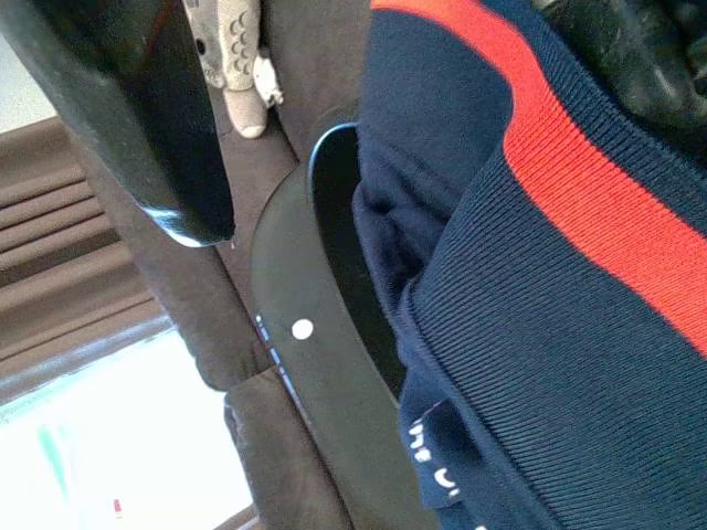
How far away does pixel (567, 454) sit from the point where this was shot?
8.5cm

How far would I have to move to get from pixel (476, 330) to pixel (567, 454) in a straight line?
2.9cm

What's nearer the camera in this picture, pixel (299, 279) or pixel (312, 193)?
pixel (312, 193)

Give me the direct distance from pixel (299, 279) to pixel (312, 193).
13.7cm

Would pixel (646, 298) be farther from the viewpoint than pixel (253, 131)?
no

What's the depth to pixel (476, 330)?
8.9cm

Estimate the distance from the camera to pixel (109, 87).
5.6cm

